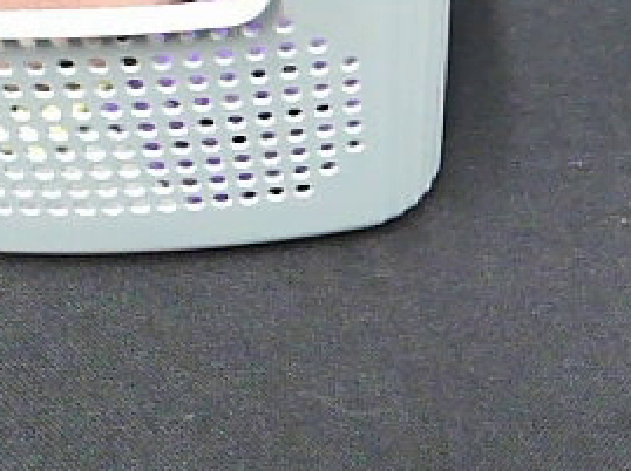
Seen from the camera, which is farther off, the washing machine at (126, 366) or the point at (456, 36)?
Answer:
not in frame
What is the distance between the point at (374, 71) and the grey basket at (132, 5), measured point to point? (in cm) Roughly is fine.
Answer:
8 centimeters
